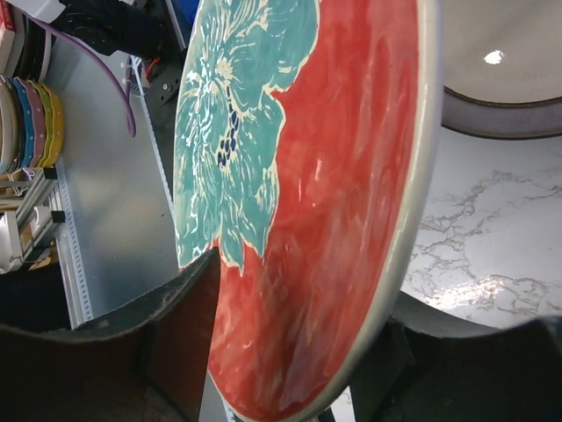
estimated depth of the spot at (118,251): 61.5 cm
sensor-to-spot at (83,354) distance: 5.4 cm
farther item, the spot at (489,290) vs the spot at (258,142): The spot at (489,290)
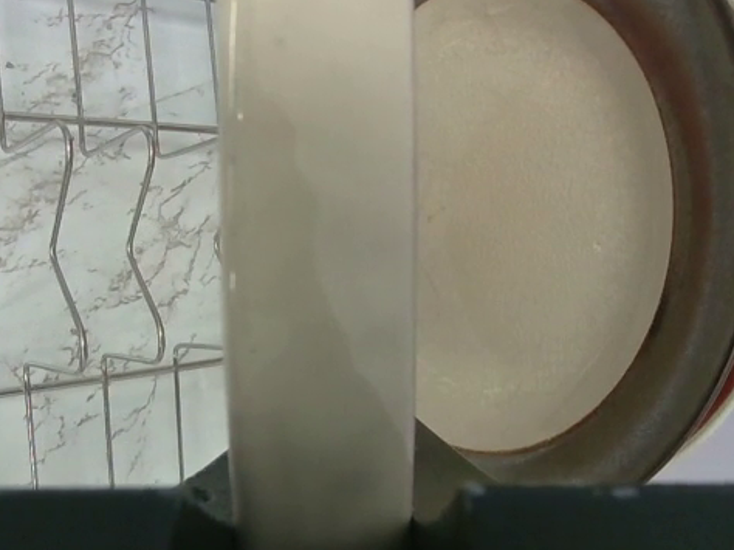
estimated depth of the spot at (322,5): 6.3 cm
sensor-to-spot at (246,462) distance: 6.2 cm
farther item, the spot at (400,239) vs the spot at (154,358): The spot at (154,358)
